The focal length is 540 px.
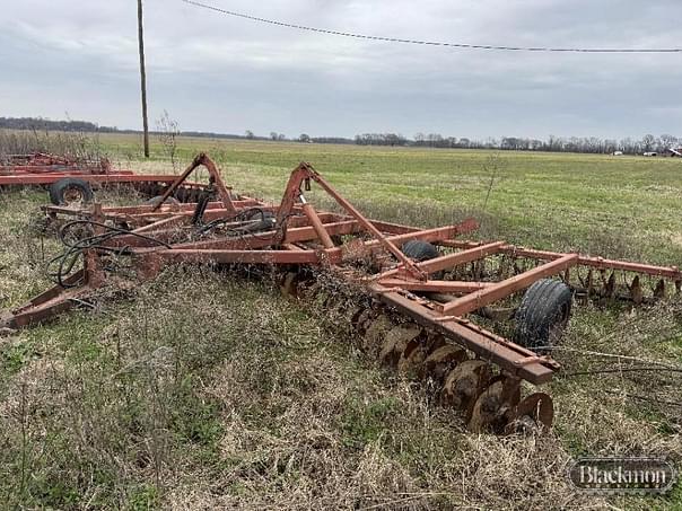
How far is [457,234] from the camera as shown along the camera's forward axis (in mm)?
5932

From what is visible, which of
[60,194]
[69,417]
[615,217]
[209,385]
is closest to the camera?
[69,417]

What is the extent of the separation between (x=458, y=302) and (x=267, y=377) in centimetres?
130

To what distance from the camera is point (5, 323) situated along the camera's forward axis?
3968 millimetres

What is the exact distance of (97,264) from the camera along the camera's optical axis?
167 inches

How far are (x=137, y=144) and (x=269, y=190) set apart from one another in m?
28.9

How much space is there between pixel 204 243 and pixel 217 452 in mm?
2211

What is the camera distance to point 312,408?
3.06 m

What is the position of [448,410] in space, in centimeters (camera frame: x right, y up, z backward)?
(62, -89, -310)

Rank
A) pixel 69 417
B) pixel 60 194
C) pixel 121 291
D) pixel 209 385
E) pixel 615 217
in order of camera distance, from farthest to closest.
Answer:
pixel 615 217
pixel 60 194
pixel 121 291
pixel 209 385
pixel 69 417

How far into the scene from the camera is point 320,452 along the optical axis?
8.92ft

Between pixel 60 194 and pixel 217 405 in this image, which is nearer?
pixel 217 405

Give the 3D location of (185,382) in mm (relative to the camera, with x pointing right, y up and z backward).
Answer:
(-915, -752, -3172)

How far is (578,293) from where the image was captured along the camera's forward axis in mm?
5341

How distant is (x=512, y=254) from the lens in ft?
17.4

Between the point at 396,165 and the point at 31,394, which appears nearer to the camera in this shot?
the point at 31,394

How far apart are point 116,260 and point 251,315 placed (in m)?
1.17

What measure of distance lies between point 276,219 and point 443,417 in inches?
108

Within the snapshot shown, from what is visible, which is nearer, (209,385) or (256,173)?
(209,385)

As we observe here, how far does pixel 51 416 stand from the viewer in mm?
2890

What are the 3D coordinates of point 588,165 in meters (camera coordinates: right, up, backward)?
(22.30, 8.13, -48.83)

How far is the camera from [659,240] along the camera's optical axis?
9772 millimetres

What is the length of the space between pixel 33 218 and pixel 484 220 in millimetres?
7929
